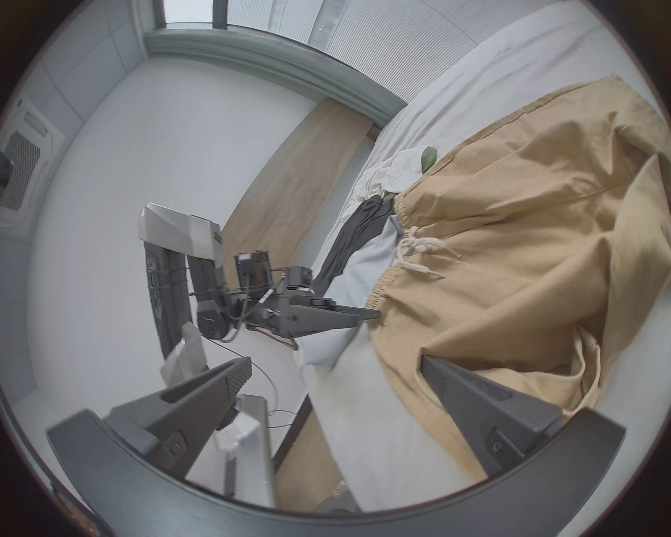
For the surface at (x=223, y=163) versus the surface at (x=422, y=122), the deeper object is the surface at (x=223, y=163).
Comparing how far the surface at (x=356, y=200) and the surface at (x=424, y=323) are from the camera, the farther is the surface at (x=356, y=200).
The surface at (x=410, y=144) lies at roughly 47 centimeters from the camera.
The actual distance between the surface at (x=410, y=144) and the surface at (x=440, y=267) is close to 50 centimeters.
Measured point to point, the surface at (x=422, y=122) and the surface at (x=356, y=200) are 36 centimeters apart.
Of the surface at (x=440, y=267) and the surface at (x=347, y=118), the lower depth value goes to the surface at (x=440, y=267).
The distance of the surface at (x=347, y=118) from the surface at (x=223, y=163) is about 84 centimeters.
